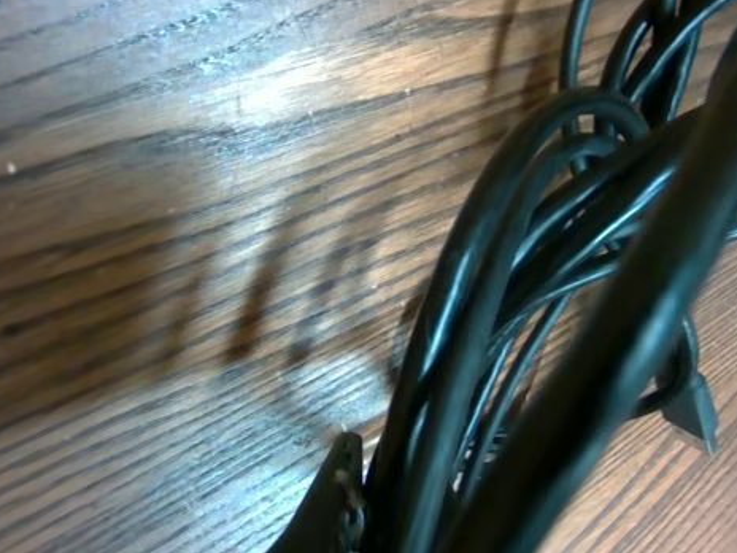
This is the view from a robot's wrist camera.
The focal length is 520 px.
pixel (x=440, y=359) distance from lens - 7.9 cm.
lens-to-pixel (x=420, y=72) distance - 11.9 cm.
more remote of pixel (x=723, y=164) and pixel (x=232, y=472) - Pixel (x=232, y=472).
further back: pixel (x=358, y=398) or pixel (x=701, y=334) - Pixel (x=701, y=334).
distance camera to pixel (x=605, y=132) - 11.5 cm.
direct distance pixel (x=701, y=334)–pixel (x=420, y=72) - 15.0 cm.
